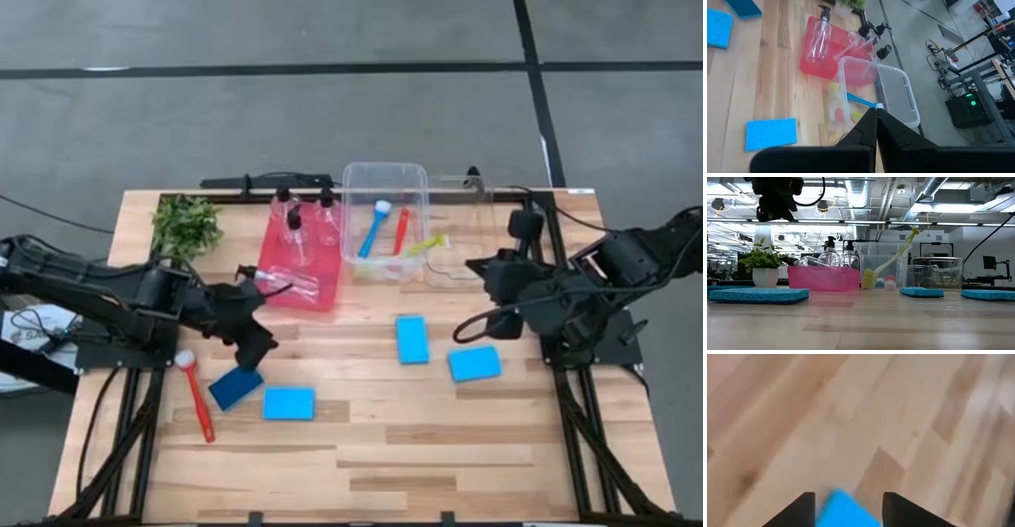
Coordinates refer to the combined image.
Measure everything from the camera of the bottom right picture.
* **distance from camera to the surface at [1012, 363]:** 21 inches
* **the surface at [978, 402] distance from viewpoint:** 18 inches
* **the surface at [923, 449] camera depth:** 15 inches
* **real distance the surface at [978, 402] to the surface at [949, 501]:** 6 inches
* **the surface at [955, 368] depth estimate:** 17 inches
